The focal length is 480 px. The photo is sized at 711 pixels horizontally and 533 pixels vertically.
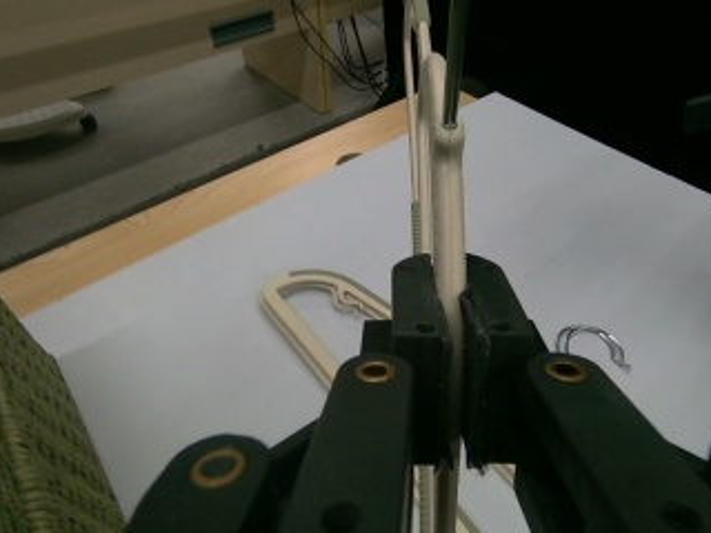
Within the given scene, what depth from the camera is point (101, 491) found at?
11.68 inches

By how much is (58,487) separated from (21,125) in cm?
180.6

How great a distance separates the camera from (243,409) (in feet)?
1.183

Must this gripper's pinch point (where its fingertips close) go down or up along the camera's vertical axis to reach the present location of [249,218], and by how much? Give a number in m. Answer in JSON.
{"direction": "up", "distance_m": 0.057}

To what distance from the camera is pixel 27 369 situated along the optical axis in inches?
11.86

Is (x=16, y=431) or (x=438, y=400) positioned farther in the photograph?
(x=16, y=431)

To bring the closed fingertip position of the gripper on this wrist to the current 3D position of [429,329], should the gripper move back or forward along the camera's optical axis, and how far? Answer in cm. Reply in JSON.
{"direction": "back", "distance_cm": 3.3}

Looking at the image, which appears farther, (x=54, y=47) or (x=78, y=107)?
(x=78, y=107)

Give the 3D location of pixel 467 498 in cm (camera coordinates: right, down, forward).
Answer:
(7.3, 15.1, 30.8)

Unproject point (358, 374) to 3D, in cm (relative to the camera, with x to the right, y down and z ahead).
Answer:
(0.1, 1.6, 7.1)

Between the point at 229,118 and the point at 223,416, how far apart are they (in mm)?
1663

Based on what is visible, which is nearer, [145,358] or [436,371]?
[436,371]

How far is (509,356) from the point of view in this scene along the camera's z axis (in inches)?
2.96

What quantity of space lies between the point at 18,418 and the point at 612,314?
417 millimetres

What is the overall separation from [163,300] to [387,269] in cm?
20.1

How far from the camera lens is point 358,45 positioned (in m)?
1.864

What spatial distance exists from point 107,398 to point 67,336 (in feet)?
0.256

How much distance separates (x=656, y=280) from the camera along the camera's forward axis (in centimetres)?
42.7

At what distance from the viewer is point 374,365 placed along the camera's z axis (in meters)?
0.072

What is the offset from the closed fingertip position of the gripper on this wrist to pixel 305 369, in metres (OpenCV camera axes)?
(-0.057, 0.073, 0.268)

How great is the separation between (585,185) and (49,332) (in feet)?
1.791

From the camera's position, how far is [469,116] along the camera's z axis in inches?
25.10

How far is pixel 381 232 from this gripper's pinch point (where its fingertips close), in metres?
0.377

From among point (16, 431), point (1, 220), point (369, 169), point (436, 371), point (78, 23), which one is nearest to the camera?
point (436, 371)

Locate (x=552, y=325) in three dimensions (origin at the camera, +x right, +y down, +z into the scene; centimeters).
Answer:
(16.8, 5.0, 40.0)

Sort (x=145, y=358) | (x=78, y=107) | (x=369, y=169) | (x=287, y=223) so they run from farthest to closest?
(x=78, y=107), (x=369, y=169), (x=287, y=223), (x=145, y=358)

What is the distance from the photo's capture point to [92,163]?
1666 mm
